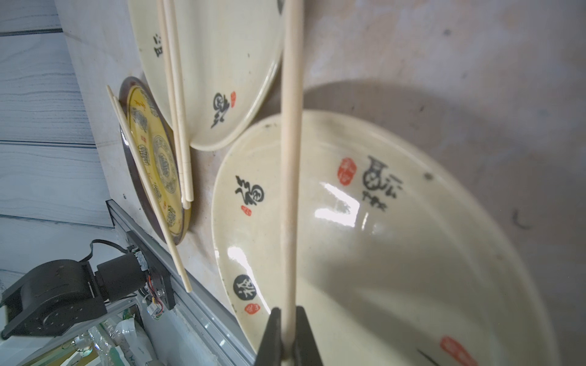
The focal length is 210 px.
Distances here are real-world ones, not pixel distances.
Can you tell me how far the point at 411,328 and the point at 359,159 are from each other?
0.061m

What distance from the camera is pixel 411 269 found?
2.75 inches

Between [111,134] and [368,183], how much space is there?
0.430m

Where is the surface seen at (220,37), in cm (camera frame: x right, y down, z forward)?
(-3.5, -7.5, 10.5)

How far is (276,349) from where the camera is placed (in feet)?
0.224

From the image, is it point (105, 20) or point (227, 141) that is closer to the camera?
point (227, 141)

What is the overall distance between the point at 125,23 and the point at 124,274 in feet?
1.045

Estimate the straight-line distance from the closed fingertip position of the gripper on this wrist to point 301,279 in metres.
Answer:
0.018

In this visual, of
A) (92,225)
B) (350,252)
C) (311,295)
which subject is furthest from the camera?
(92,225)

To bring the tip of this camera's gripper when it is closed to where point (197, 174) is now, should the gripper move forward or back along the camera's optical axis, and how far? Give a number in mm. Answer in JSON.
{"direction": "forward", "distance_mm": 73}

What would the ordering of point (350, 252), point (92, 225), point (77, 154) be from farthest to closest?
point (92, 225) > point (77, 154) > point (350, 252)

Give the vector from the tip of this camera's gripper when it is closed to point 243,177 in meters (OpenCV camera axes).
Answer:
(-0.026, -0.059, 0.016)

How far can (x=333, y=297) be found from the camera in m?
0.098

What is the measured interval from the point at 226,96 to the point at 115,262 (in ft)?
1.186

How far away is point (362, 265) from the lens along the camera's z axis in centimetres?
8.3

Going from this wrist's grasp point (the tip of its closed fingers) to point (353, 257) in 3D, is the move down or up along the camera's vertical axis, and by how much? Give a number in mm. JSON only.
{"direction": "up", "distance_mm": 26}

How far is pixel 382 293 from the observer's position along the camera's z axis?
0.263 ft

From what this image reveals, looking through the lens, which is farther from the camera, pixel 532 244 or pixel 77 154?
pixel 77 154

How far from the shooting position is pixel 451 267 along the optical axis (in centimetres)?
6.0

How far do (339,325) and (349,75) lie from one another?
0.102m

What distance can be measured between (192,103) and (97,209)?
0.590 m

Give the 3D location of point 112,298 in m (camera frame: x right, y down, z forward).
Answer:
(-0.273, 0.150, 0.316)

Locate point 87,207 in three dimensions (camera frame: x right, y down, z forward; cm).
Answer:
(-50.6, 3.0, 51.3)

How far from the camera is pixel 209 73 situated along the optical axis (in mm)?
119

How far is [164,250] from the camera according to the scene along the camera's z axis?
325 millimetres

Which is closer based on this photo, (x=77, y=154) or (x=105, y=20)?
(x=105, y=20)

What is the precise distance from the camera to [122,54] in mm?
223
